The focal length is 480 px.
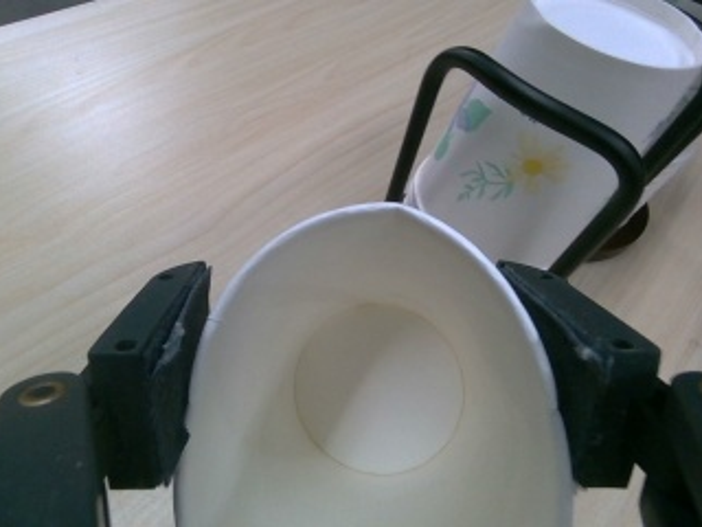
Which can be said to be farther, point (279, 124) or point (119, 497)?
point (279, 124)

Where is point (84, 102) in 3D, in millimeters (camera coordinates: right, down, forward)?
(-165, -100, 278)

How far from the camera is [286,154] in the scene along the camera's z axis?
0.284 m

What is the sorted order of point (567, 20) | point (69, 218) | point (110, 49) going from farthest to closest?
point (110, 49) > point (69, 218) > point (567, 20)

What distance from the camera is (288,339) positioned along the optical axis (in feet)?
0.355

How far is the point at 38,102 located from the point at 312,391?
26.8 cm

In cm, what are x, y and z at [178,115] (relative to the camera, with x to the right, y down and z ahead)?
(-10.7, -9.2, 28.7)

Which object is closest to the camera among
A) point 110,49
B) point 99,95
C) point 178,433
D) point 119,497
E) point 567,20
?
point 178,433

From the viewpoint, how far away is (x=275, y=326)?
0.324ft

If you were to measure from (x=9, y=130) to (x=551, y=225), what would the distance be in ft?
0.929

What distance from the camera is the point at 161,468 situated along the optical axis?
6.9 cm

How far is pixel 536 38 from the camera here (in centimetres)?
13.7

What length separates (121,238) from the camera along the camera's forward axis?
0.227m

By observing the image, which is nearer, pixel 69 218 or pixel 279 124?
pixel 69 218

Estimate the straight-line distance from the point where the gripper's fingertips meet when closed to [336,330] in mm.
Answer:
10

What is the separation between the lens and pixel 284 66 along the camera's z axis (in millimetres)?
338

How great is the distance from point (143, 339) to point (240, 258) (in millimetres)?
169

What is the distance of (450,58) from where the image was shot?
0.139 metres

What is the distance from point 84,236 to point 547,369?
220 millimetres

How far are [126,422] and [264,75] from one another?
30.6 cm

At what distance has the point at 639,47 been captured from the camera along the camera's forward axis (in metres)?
0.135

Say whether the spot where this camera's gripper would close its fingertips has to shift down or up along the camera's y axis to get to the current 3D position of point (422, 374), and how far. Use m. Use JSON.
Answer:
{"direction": "down", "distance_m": 0.019}

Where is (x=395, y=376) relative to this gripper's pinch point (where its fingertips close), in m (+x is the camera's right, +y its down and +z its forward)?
(0.012, 0.020, 0.002)

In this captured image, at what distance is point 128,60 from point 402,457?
315 mm

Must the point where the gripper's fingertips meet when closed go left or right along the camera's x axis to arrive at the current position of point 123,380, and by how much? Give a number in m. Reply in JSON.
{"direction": "left", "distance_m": 0.031}

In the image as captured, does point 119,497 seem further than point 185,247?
No

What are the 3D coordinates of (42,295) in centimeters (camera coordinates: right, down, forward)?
(-13.9, 1.4, 20.1)
